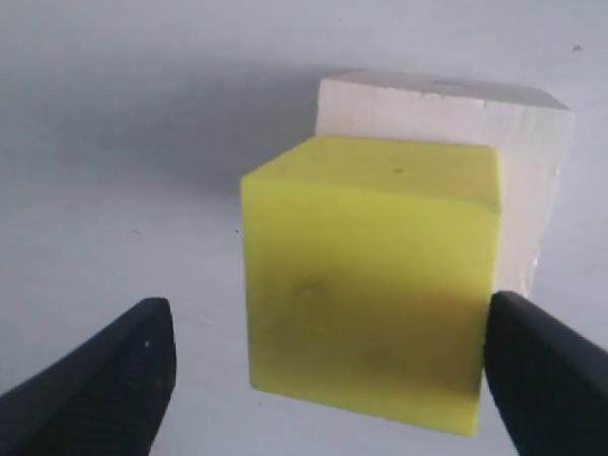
Suppose a robot drags the large cube at (x=508, y=160) a little to the right. Relative to the image, is that away from the centre or toward the centre?
1. away from the centre 2. toward the centre
-> 1.
In the image, which direction should the large cube at (x=508, y=160) be nudged to increase its distance from the yellow cube at (x=372, y=283), right or left?
1. left 2. right
-> 2.
Trimming the picture strip by strip from its top, does the yellow cube at (x=372, y=283) survive longer than the large cube at (x=508, y=160)?
1. no 2. yes
-> 2.
